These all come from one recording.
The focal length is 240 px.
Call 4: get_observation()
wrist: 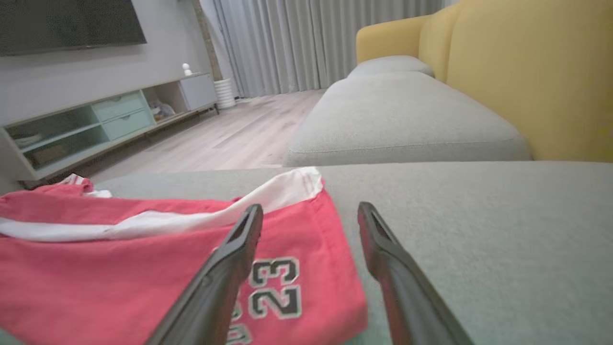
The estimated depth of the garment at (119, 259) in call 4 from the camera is 0.16m.
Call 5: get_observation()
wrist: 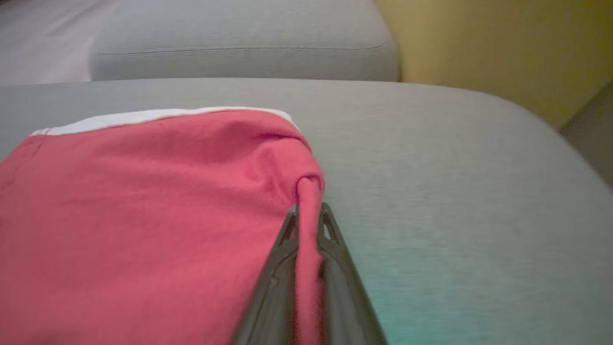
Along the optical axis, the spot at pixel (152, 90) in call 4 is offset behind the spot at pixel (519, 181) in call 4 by 2.19m.
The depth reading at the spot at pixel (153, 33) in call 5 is 0.39m.
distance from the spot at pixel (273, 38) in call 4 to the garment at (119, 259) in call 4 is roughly 3.89m
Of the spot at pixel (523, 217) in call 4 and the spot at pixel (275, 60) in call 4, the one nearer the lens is the spot at pixel (523, 217) in call 4.
